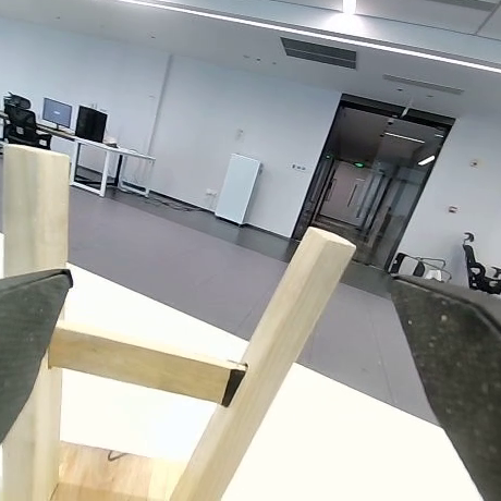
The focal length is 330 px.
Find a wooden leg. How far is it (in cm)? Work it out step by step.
Pixel: (317, 266)
Edge pixels: (242, 362), (282, 382)
Apparent size = sqrt((282 - 242)^2 + (382 - 362)^2) = 45 px
Real size ≈ 2.6 cm
Distance from the camera = focal length * real size / apparent size = 330 * 2.6 / 45 = 19.1 cm
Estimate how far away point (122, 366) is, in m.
0.189
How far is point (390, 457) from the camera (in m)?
0.360
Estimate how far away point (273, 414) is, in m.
0.374
